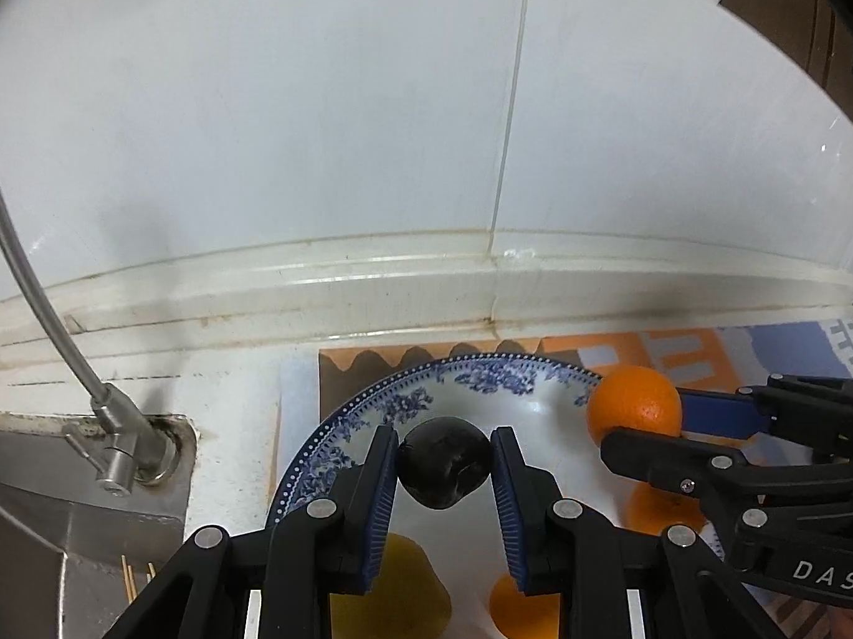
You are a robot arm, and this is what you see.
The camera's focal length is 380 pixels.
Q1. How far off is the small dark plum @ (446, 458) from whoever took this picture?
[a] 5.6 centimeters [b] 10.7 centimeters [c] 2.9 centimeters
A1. b

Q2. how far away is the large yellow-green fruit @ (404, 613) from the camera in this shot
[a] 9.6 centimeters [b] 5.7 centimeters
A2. a

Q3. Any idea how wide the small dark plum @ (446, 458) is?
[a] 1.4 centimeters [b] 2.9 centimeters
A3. b

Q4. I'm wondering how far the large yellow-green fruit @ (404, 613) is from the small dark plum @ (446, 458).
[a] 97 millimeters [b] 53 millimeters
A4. b

